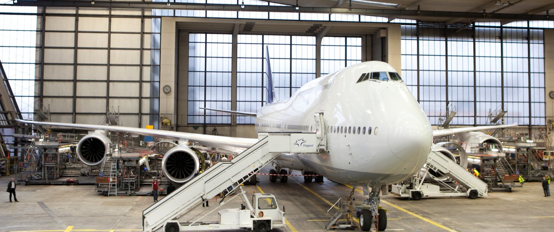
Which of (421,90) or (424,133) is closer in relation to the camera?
(424,133)

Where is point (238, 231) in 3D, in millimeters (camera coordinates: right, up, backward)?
(-1169, -3545, -14055)

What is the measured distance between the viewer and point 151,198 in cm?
2166

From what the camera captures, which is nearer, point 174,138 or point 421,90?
point 174,138

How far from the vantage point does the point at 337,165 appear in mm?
13438

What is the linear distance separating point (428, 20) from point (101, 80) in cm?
3127

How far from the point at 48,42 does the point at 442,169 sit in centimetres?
3348

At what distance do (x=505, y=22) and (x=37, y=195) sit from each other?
4398 centimetres

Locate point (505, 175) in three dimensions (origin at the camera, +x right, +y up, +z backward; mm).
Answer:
(12961, -3347, -25906)

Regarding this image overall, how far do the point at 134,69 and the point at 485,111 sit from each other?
3436 centimetres

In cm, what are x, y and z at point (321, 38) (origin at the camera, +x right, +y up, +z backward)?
(437, 770, -4541)

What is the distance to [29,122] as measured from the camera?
22359 millimetres

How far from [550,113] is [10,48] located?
168 ft

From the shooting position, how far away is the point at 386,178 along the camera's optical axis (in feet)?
40.1

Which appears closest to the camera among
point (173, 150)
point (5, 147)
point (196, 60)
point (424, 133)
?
point (424, 133)

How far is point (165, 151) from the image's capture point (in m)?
24.2

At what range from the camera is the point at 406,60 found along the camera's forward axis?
44906mm

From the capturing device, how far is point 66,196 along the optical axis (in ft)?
71.0

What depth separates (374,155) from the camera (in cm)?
1173

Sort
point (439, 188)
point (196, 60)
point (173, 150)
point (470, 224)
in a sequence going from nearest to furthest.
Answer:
point (470, 224) → point (173, 150) → point (439, 188) → point (196, 60)

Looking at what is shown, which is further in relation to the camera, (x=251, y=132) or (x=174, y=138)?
(x=251, y=132)

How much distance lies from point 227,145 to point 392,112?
39.6 feet

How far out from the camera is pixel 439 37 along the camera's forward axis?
4591cm
